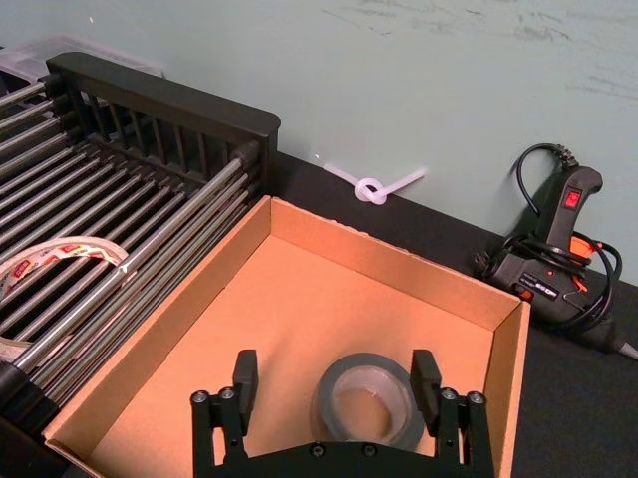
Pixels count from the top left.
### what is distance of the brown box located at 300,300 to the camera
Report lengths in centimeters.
28.6

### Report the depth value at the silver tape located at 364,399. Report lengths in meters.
0.240

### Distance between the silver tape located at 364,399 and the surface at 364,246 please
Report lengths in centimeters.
10.5

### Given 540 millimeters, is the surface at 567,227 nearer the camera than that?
Yes

